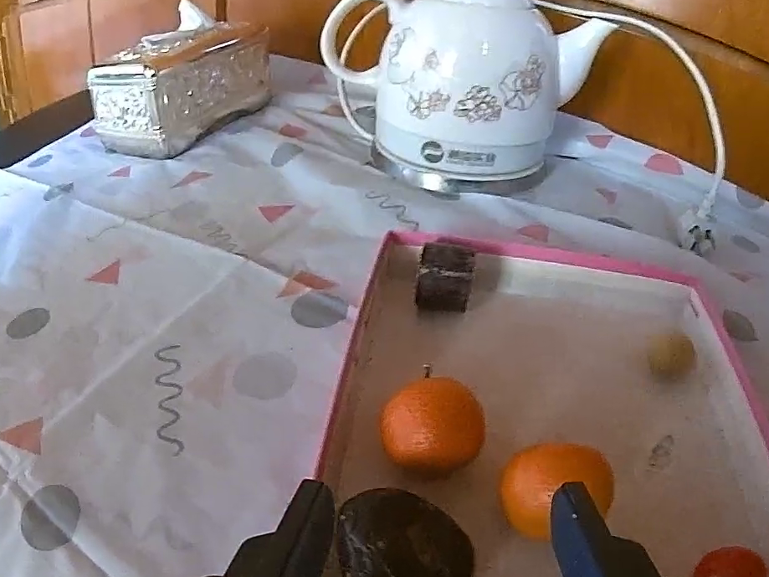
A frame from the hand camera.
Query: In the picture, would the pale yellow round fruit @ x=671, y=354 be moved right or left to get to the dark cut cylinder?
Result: Left.
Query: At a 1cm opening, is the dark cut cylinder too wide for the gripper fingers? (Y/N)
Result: Y.
